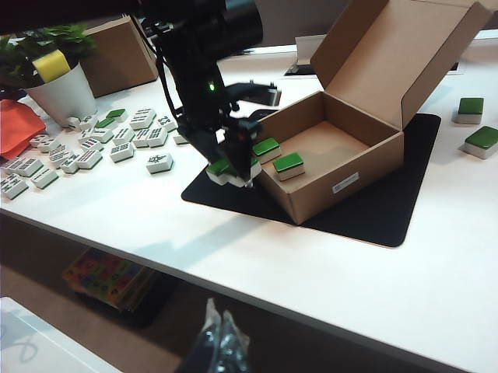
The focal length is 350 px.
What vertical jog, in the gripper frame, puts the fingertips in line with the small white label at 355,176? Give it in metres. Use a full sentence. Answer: The TCP, moving up or down in the gripper frame to center on the small white label at 355,176, needs to go 0.16 metres down.
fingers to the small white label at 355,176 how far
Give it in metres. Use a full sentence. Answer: The straight-line distance between the gripper tips and the small white label at 355,176 is 0.42 metres.
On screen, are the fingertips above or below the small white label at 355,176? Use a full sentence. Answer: The fingertips appear below the small white label at 355,176 in the frame.
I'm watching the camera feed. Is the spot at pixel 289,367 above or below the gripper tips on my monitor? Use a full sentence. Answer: In the photo, the spot at pixel 289,367 is below the gripper tips.
